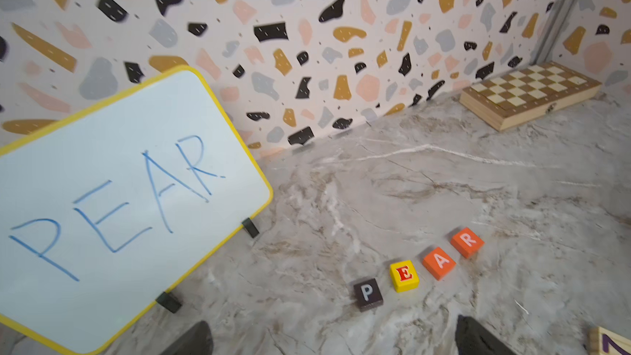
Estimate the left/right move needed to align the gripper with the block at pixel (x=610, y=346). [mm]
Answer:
right: 285
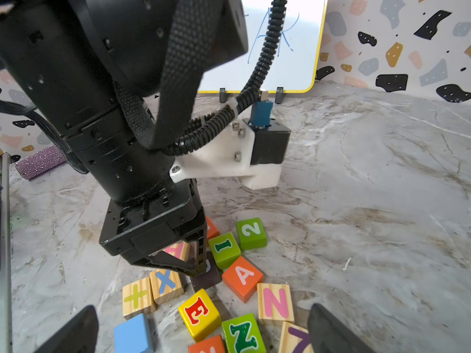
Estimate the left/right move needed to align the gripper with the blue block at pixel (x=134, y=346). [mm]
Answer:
left: 61
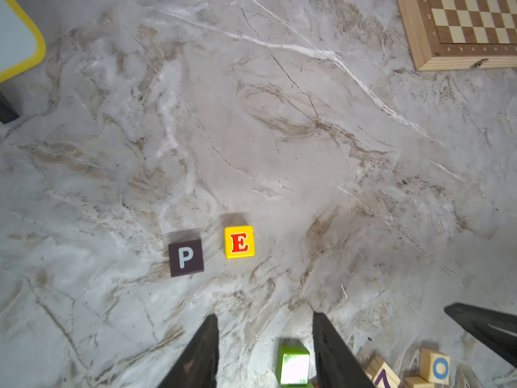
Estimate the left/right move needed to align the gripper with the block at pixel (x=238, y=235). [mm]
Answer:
left: 30
